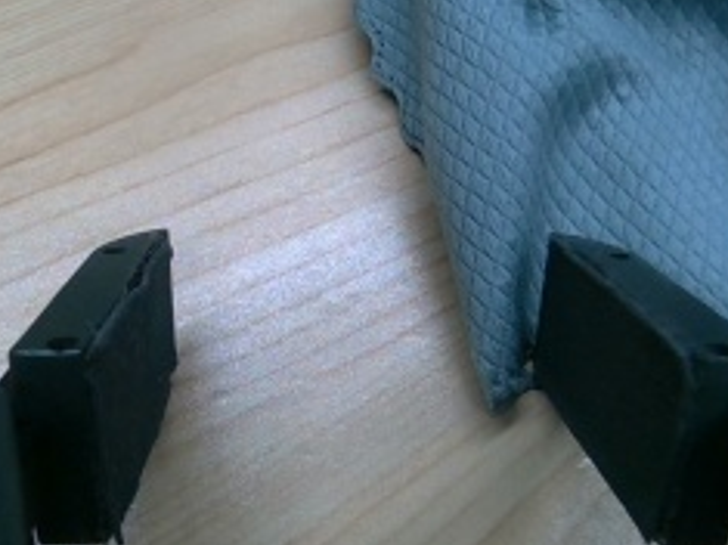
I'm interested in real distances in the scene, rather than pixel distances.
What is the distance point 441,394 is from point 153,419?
1.74 inches

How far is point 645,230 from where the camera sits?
10.6 centimetres

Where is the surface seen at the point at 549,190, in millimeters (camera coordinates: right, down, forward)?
(28, -12, 105)

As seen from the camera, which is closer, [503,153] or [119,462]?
[119,462]

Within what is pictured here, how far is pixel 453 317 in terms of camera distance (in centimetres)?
11.4

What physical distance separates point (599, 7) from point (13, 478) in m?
0.111

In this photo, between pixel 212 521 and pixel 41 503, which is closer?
pixel 41 503

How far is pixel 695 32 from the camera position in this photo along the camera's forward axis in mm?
121

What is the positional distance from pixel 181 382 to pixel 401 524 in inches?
1.54

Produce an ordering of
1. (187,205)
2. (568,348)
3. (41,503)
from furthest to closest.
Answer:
(187,205), (568,348), (41,503)

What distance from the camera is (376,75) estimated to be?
13.6cm

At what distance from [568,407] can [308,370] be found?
39 millimetres

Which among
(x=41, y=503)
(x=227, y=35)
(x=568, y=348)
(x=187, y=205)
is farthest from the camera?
(x=227, y=35)

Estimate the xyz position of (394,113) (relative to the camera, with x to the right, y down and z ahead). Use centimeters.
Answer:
(0.6, -3.2, 13.4)

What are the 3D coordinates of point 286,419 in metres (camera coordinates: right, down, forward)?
(-0.012, 0.022, 0.103)

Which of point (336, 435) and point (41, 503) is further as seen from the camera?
point (336, 435)

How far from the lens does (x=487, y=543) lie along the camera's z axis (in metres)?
0.098

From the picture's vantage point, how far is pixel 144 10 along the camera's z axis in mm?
142

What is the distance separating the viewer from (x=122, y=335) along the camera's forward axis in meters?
0.071

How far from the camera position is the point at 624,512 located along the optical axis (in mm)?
102

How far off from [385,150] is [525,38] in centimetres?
3.4

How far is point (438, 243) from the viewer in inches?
4.76

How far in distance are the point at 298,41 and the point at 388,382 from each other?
77mm
